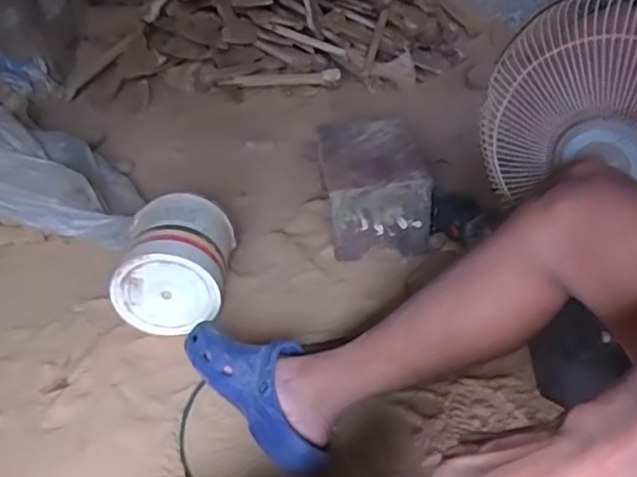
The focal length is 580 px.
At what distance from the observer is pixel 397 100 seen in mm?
1923

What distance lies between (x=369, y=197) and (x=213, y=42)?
2.959 feet

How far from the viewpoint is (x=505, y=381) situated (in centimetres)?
86.2

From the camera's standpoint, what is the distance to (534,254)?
56.0cm

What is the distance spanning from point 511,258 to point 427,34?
1594 millimetres

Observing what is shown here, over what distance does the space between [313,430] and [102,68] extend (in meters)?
1.58

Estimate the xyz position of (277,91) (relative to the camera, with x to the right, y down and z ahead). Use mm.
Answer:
(-127, -462, 1792)

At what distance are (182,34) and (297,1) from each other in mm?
402

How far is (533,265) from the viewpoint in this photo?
1.852 ft

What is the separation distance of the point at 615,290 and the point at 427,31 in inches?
65.66

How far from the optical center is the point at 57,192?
44.76 inches

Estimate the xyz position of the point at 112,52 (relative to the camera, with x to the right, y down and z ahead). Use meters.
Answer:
(-0.682, -0.618, 1.881)

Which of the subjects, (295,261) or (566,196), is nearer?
(566,196)

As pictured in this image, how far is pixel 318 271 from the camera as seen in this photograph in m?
1.13

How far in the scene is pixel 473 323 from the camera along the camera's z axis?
611 mm

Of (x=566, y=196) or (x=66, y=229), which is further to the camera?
(x=66, y=229)

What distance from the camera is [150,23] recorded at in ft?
5.86

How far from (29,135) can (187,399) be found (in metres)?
0.67

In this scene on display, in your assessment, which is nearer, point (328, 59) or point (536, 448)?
point (536, 448)

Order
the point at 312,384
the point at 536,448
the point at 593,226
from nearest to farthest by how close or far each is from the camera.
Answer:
the point at 536,448 < the point at 593,226 < the point at 312,384

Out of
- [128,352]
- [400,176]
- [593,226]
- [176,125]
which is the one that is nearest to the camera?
[593,226]

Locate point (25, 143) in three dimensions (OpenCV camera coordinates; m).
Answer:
(-0.586, -0.192, 1.149)

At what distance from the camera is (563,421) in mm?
363
